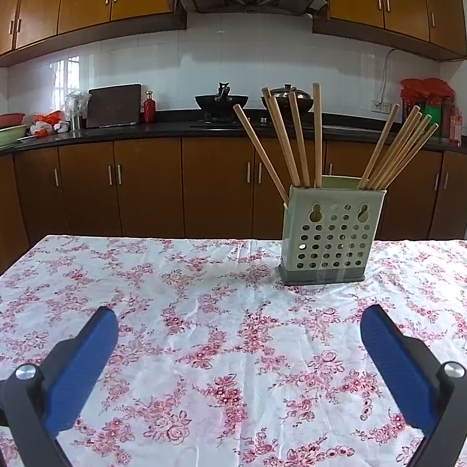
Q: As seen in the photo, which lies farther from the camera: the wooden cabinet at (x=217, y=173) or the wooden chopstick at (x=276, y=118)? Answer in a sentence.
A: Out of the wooden cabinet at (x=217, y=173) and the wooden chopstick at (x=276, y=118), the one further from the camera is the wooden cabinet.
